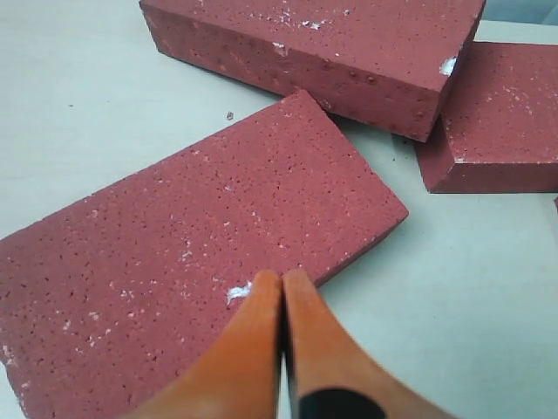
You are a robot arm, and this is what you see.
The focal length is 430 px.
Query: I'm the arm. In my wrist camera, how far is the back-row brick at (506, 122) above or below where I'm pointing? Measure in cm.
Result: Up 0.3 centimeters.
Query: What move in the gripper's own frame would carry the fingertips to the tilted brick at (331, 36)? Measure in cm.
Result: Right 3.6 centimeters / up 6.7 centimeters / forward 21.8 centimeters.
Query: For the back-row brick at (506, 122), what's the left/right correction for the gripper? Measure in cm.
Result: Right 17.4 centimeters.
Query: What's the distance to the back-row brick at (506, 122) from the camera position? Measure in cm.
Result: ~33.4 centimeters.
